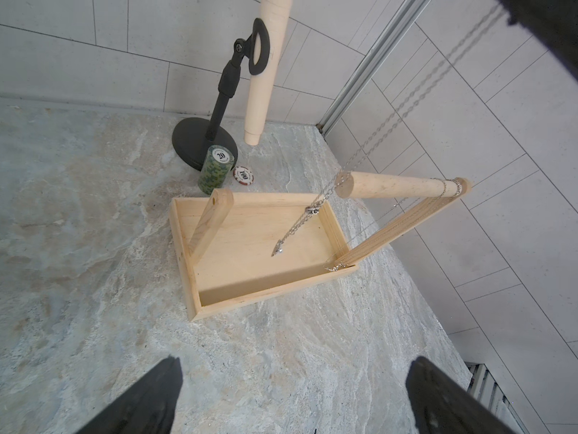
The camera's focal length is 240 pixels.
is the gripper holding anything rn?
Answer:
No, nothing is between the two dark fingers at the bottom edge.
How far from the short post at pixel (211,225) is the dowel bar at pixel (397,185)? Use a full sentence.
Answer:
The distance separating the dowel bar at pixel (397,185) and the short post at pixel (211,225) is roughly 0.179 m.
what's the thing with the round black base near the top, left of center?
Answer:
a black stand
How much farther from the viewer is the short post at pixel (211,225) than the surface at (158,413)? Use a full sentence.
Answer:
The front-to-back separation from the surface at (158,413) back to the short post at pixel (211,225) is 0.174 m.
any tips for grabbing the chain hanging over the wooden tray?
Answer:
Pinch it gently near its lower end and move slowly so it doesn't swing or snag on the wood.
